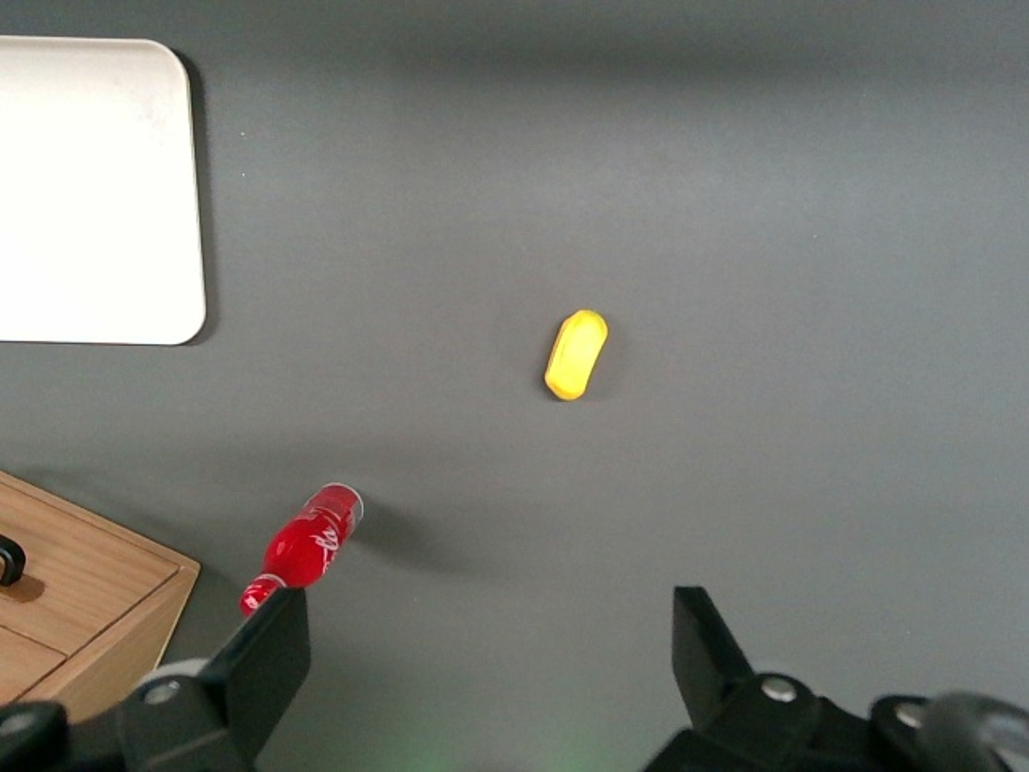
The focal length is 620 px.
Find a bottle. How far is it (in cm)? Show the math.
Pixel: (301, 550)
Endpoints: (278, 533), (322, 573)
Size in pixels = √((322 - 278)² + (573 - 533)²) = 59 px
Physical size ≈ 5.1 cm
Distance from the camera = focal length · physical size / size in pixels = 620 · 5.1 / 59 = 53.6 cm
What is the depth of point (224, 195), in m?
0.57
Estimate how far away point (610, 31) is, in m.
0.54
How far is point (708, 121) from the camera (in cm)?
55.5
